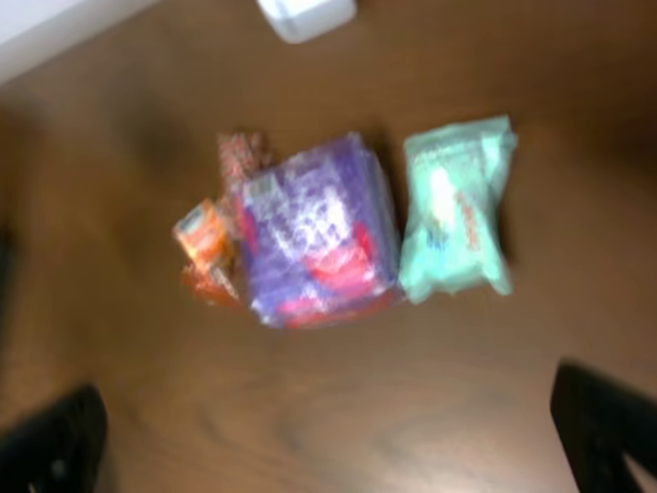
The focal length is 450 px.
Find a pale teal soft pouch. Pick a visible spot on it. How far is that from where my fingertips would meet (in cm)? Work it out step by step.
Where the fingertips would meet: at (314, 407), depth ≈ 9.5 cm
Pale teal soft pouch: at (459, 211), depth ≈ 31.6 cm
Forward = object depth - fingertip depth = 31.6 - 9.5 = 22.1 cm
Right of the fingertips ≈ 10.3 cm
Down from the fingertips ≈ -5.8 cm
Total distance = √(forward² + right² + down²) = √(22.1² + 10.3² + (-5.8)²) = 25.1 cm
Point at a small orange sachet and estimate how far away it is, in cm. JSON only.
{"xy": [205, 233], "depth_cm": 44.0}
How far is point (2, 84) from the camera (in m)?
0.783
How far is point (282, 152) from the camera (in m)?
0.450
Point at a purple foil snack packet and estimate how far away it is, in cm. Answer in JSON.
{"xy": [316, 226], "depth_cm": 34.5}
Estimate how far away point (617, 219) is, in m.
0.301
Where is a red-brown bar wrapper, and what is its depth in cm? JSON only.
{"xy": [240, 154], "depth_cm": 46.1}
